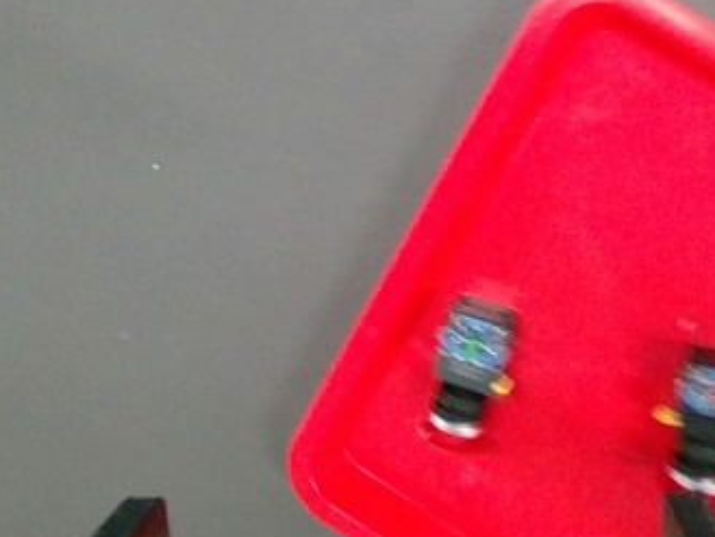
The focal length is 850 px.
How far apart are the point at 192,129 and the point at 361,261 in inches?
4.68

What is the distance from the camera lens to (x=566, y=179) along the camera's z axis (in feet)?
1.344

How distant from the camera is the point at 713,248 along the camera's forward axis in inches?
15.52

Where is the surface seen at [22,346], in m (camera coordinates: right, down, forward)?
(-0.206, 0.048, 0.559)

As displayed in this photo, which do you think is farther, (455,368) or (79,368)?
(79,368)

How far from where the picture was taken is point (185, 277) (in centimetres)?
50.4

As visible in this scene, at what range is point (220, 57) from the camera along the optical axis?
459 millimetres

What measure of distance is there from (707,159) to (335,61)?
0.194 m

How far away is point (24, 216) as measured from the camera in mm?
531

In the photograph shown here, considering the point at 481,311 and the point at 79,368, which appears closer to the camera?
the point at 481,311

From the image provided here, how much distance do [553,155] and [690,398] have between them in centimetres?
13.8

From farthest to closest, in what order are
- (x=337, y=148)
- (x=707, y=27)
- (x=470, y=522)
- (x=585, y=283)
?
(x=470, y=522)
(x=337, y=148)
(x=585, y=283)
(x=707, y=27)

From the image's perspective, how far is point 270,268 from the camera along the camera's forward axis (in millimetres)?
483

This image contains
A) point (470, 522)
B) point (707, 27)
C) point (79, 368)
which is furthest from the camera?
point (79, 368)

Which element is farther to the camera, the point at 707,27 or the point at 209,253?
the point at 209,253

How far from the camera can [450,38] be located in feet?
1.353

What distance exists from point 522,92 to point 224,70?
0.544 ft

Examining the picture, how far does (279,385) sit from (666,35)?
289 mm

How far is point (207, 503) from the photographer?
54.5 cm

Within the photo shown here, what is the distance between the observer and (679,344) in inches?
16.27

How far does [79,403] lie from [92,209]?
127mm

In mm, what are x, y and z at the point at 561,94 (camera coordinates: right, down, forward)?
(100, -85, 399)

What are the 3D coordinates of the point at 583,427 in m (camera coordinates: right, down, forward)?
(0.121, 0.085, 0.443)
